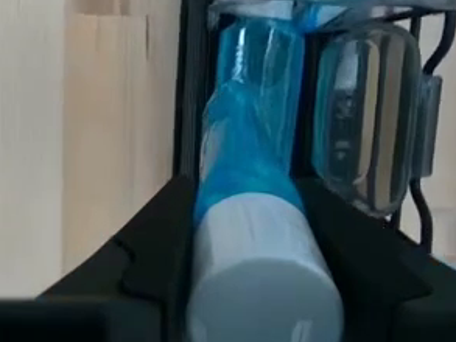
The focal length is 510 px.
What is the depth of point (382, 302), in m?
0.063
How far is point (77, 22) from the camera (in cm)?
23.7
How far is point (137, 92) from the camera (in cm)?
24.1
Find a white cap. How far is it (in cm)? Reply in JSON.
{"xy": [263, 299], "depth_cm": 6.7}
